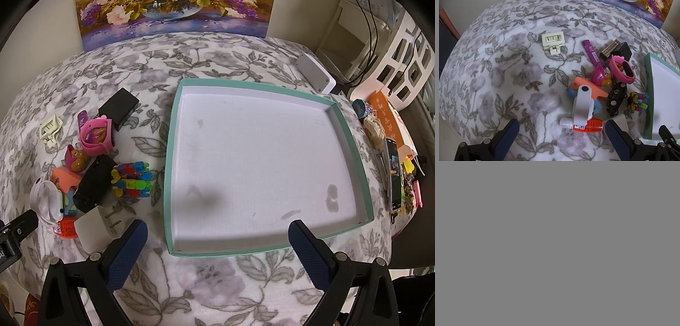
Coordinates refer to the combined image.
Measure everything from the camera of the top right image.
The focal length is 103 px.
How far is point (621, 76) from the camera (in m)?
0.164
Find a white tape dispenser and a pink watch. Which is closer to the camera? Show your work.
White tape dispenser: at (582, 103), depth ≈ 13.2 cm
Pink watch: at (622, 68), depth ≈ 19.1 cm
Depths: 13.2 < 19.1
Closer to the camera: white tape dispenser
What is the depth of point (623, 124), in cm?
15.5
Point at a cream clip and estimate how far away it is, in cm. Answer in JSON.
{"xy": [554, 41], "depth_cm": 22.1}
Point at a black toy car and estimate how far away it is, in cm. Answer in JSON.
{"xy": [616, 98], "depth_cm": 16.5}
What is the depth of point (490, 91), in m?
0.209
